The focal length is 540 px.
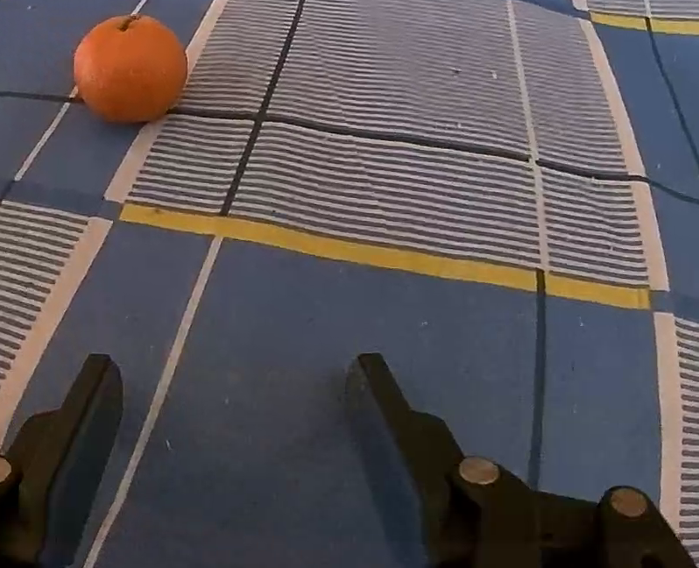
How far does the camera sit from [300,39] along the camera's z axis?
0.199 metres

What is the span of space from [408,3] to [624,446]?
19.2 cm

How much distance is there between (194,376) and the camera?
0.415 feet

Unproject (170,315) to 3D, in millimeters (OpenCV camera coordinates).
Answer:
(-46, 9, 135)

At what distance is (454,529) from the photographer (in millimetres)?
75

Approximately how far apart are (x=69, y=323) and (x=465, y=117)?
144 millimetres

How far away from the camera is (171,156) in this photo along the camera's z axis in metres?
0.164

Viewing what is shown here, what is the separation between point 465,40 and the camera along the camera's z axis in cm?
20.4

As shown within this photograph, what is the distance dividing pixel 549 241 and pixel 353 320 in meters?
0.065

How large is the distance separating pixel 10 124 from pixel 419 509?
191 millimetres

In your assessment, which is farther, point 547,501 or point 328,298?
point 328,298

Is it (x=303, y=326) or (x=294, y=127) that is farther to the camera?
(x=294, y=127)

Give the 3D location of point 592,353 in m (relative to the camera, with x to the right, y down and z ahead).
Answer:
(0.067, 0.020, 0.136)

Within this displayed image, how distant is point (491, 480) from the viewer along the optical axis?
81 millimetres

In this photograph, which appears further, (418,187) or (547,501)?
(418,187)

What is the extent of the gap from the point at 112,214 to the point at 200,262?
0.035 meters

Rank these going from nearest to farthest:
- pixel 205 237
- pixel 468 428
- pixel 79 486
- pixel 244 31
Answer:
pixel 79 486 → pixel 468 428 → pixel 205 237 → pixel 244 31

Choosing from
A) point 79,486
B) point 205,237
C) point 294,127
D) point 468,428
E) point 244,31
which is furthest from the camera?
point 244,31

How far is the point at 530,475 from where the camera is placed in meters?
0.119

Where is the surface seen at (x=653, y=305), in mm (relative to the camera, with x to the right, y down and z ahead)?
(93, 9, 145)

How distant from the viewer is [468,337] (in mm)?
137

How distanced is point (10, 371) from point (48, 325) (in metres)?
0.017

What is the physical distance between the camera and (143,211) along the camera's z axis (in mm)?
152
